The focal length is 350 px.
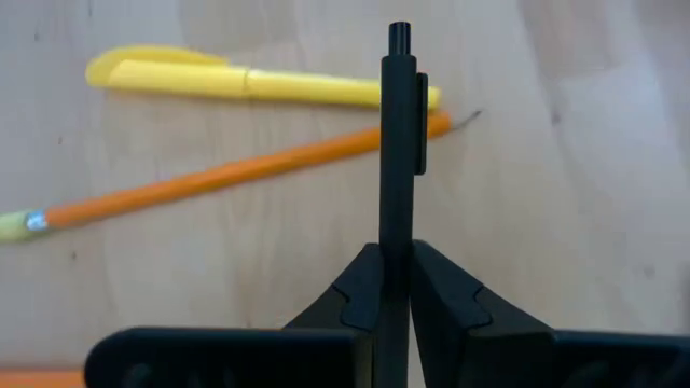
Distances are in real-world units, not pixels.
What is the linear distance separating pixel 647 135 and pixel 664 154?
0.011 meters

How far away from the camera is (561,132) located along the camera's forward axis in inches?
6.06

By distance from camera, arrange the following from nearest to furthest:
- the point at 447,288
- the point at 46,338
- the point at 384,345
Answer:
the point at 447,288 < the point at 384,345 < the point at 46,338

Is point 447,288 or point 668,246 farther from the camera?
point 668,246

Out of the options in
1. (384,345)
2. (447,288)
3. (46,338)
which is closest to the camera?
(447,288)

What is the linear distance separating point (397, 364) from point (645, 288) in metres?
0.122

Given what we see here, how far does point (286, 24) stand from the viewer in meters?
0.154

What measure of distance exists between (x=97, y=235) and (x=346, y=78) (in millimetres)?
123

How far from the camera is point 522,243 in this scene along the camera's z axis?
147 mm

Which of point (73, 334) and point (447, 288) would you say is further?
point (73, 334)

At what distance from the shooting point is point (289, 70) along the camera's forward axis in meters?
0.152

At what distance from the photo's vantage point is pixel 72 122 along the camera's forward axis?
147 millimetres

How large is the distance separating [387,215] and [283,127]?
0.072 metres

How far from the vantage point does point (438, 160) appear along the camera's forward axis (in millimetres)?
150

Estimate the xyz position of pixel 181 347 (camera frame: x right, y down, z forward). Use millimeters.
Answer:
(-17, 15, 36)

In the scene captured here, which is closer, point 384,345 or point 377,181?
point 384,345

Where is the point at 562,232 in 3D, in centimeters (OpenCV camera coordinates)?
(9.2, 1.5, 14.9)

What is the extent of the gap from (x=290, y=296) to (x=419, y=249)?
68mm

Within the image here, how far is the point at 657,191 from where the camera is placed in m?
0.152

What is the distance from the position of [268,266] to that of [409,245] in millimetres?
67

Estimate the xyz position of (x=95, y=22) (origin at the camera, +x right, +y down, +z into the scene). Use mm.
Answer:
(-111, -77, 152)

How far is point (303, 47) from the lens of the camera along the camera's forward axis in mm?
154

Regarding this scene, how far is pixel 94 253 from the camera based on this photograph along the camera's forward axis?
0.462 feet
